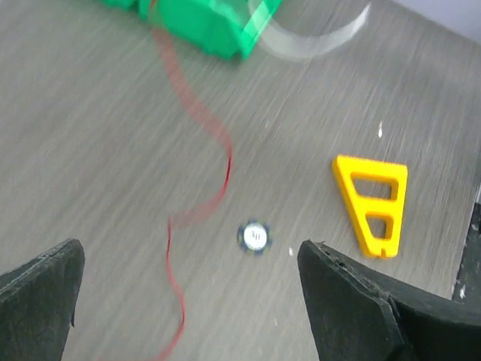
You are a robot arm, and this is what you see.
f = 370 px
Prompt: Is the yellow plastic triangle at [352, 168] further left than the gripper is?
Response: No.

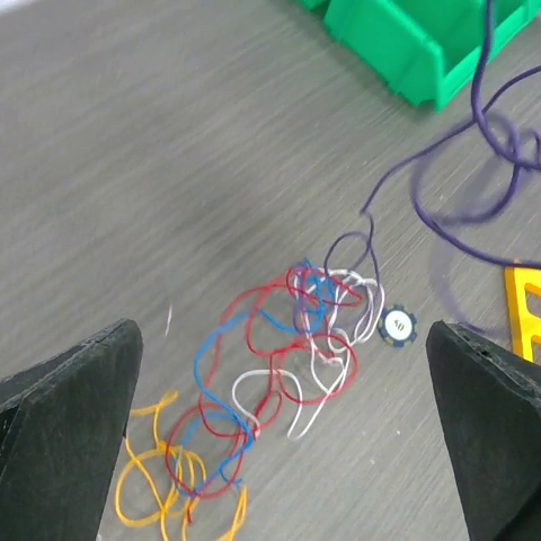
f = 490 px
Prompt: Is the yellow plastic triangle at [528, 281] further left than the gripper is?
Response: No.

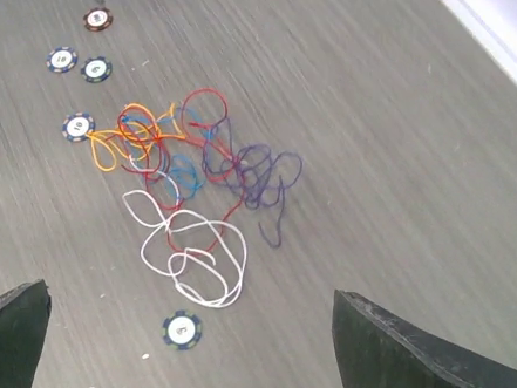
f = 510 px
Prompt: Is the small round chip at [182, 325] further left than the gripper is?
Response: Yes.

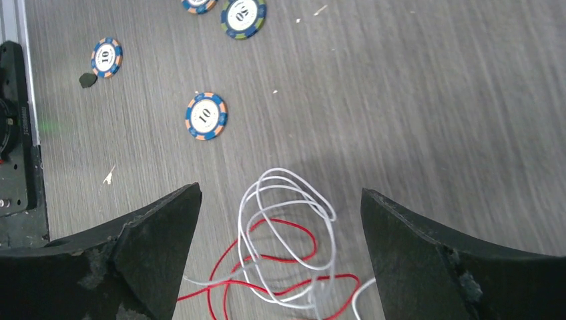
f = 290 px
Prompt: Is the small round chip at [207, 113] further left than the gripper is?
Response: Yes.

